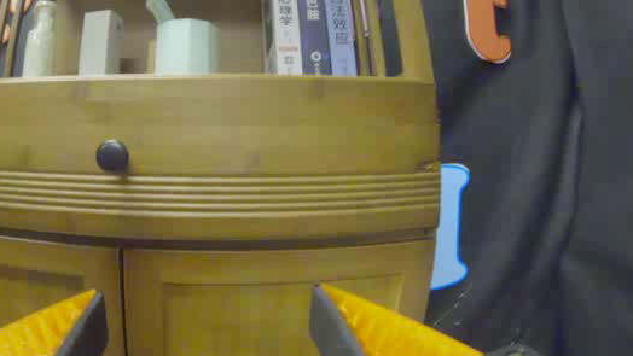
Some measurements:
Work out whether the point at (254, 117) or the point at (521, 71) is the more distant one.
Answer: the point at (521, 71)
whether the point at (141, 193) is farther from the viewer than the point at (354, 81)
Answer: nope
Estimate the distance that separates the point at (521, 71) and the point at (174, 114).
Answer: 88.8 cm
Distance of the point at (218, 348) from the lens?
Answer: 28.1 cm
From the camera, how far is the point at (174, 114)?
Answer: 25.6 cm
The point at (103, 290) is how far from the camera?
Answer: 25.4 cm
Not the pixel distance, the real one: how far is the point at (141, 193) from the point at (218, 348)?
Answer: 15.7 cm
